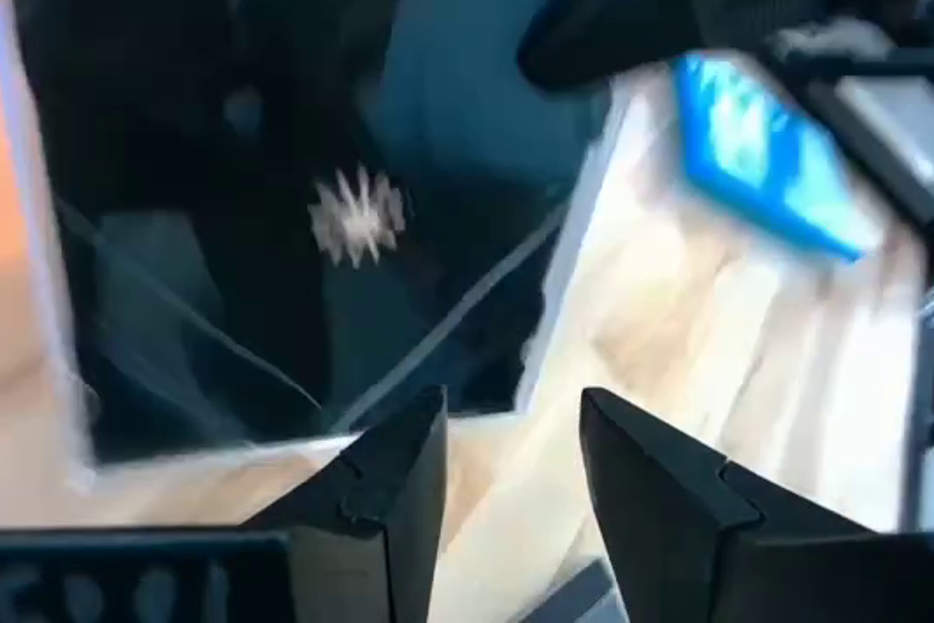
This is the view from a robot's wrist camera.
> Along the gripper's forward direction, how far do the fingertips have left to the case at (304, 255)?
3.6 centimeters
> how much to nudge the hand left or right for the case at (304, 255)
Left: 4.9 centimeters
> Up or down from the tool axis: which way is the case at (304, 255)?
Up
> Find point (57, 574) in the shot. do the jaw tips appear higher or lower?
Higher
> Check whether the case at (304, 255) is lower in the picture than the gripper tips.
No
